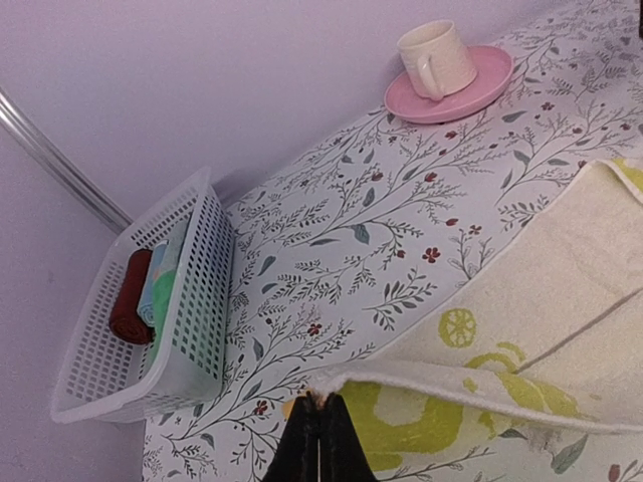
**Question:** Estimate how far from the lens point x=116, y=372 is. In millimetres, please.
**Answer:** 405 millimeters

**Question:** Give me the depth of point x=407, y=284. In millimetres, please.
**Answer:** 289 millimeters

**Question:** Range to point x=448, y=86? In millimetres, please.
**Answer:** 416 millimeters

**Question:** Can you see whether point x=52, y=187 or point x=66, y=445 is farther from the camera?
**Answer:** Point x=52, y=187

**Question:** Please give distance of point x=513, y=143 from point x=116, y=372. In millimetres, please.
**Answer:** 584 millimeters

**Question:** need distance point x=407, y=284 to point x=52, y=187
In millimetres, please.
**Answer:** 600 millimeters

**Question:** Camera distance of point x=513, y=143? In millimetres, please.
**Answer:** 317 millimeters

